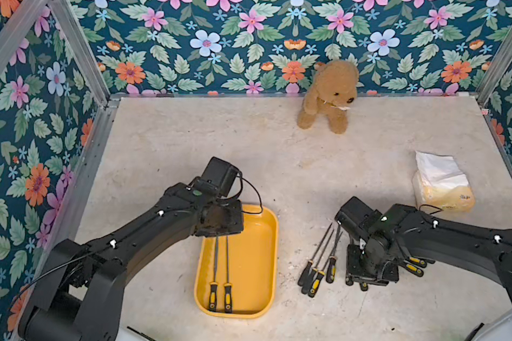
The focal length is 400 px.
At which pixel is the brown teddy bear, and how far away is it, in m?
(332, 93), 1.018 m
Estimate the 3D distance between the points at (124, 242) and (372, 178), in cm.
70.3
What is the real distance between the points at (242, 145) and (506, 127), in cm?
77.0
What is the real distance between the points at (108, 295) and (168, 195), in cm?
21.3
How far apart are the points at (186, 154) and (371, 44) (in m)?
0.60
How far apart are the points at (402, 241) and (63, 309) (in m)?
0.47
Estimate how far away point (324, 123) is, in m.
1.15
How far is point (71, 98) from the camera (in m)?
1.12
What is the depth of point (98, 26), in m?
1.07
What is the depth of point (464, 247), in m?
0.53
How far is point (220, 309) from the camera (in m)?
0.83
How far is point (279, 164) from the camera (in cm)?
107.7
